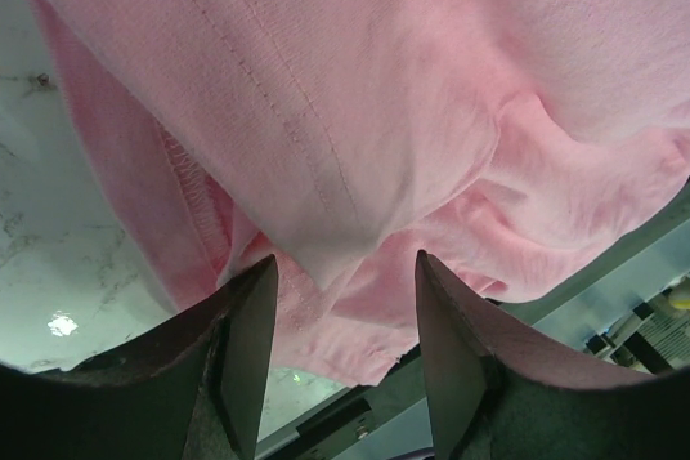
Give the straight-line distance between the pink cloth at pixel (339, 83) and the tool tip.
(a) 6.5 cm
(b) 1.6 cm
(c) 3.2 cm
(a) 6.5 cm
